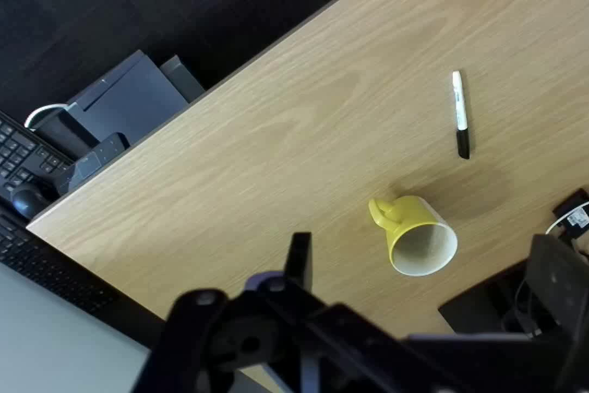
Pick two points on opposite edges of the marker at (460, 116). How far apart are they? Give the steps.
Real span ≈ 13.2 cm
Endpoints: (456, 71), (464, 158)
Span in pixels = √((464 − 456)² + (158 − 71)²) = 87 px
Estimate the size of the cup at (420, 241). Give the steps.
Real span ≈ 12.1 cm
Endpoints: (401, 197), (433, 272)
Span in pixels = √((433 − 401)² + (272 − 197)²) = 82 px
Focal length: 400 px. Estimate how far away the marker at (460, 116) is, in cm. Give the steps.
Depth = focal length × real span / span in pixels = 400 × 13.2 / 87 = 60.7 cm
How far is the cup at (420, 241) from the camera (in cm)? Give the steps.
Depth = focal length × real span / span in pixels = 400 × 12.1 / 82 = 59.0 cm
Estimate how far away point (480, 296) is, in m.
0.78
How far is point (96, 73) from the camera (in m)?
1.24
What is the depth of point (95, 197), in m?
0.57
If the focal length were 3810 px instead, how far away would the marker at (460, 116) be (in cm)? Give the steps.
Depth = focal length × real span / span in pixels = 3810 × 13.2 / 87 = 578.1 cm
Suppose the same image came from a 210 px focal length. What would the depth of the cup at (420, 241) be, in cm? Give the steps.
Depth = focal length × real span / span in pixels = 210 × 12.1 / 82 = 31.0 cm
